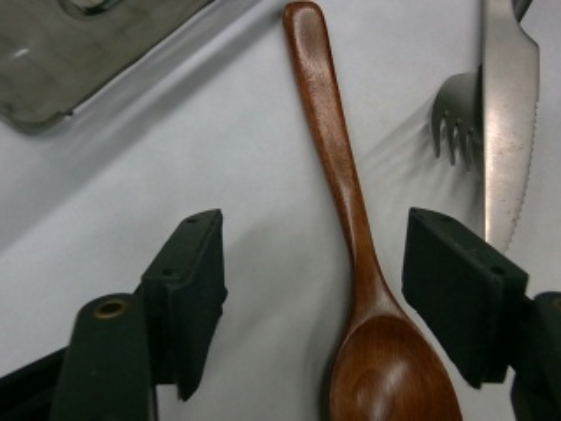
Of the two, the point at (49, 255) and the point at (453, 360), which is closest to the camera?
point at (453, 360)
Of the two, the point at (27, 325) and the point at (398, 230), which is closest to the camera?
point at (27, 325)
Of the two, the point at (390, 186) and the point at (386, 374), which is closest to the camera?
point at (386, 374)
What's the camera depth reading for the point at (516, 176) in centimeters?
13.8
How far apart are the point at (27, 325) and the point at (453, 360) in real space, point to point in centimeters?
12.1
